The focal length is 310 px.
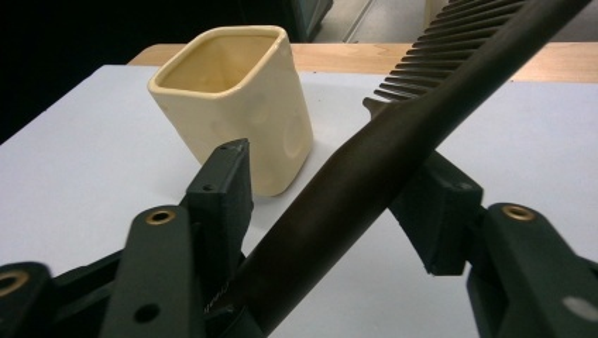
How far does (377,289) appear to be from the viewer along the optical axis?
19.4 cm

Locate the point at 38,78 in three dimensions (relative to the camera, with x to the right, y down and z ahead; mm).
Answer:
(-777, -272, 911)

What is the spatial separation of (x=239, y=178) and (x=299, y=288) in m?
0.035

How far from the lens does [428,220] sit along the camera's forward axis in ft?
0.262

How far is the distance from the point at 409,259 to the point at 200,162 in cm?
17.3

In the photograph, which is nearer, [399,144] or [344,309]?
[399,144]

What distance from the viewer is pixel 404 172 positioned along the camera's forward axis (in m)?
0.078

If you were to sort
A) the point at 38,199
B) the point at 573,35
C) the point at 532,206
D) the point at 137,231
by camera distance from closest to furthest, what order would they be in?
the point at 137,231 < the point at 532,206 < the point at 38,199 < the point at 573,35

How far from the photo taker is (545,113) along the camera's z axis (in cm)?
25.4

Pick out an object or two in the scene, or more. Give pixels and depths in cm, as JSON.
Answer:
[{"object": "cup", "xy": [236, 106], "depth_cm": 18.3}, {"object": "handle", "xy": [367, 175], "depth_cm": 7.5}]

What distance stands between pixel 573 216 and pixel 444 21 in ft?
0.594

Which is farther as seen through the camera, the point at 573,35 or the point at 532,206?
the point at 573,35

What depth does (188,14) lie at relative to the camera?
4.305 feet

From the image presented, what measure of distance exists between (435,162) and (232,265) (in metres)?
0.060

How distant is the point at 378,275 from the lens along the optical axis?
0.200 metres

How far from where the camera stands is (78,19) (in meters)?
0.996

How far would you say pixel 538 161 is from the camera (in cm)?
22.7

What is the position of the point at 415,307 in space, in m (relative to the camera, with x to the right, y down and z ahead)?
(0.070, 0.083, 0.182)
